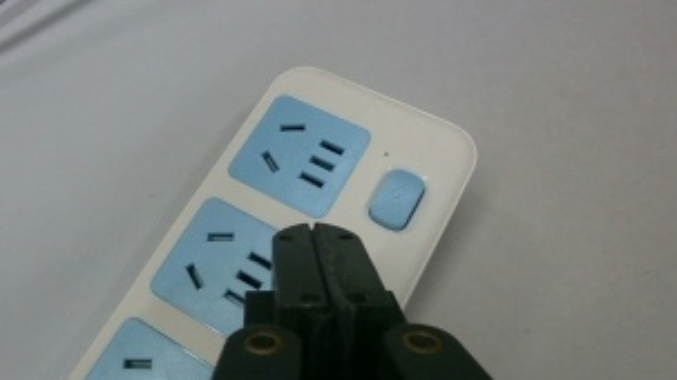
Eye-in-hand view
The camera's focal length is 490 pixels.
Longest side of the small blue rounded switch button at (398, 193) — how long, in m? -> Approx. 0.019 m.
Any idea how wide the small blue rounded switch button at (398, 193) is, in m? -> Approx. 0.012 m.
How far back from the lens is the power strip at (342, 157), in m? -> Approx. 0.150 m.
